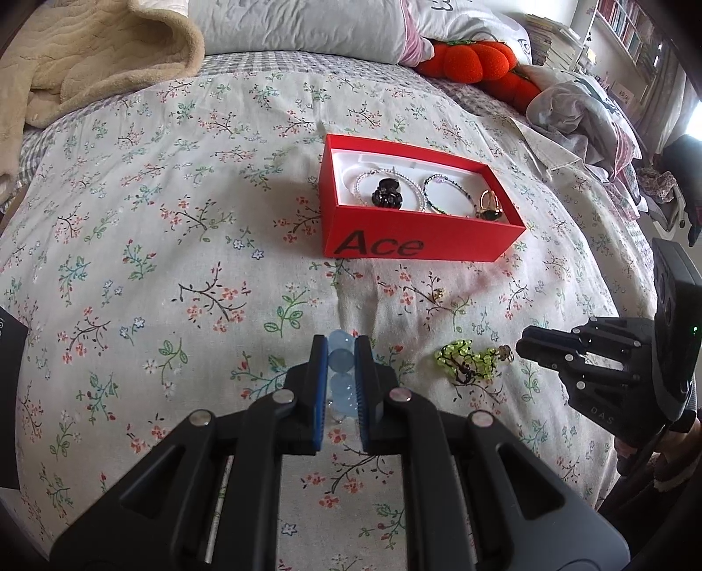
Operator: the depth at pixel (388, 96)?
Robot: 37.4 cm
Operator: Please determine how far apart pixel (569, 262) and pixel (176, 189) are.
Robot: 48.3 cm
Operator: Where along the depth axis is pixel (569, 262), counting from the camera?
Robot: 26.7 cm
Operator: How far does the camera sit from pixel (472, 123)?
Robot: 41.7 cm
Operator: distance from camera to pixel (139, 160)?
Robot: 25.4 cm
